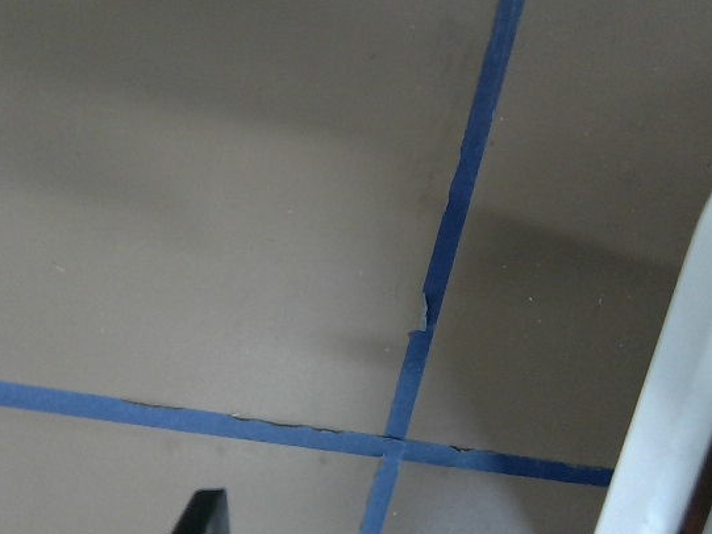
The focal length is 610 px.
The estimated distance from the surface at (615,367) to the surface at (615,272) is 4.6 centimetres.
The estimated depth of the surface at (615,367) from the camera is 28.0 centimetres.
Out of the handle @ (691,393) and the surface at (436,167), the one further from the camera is the surface at (436,167).
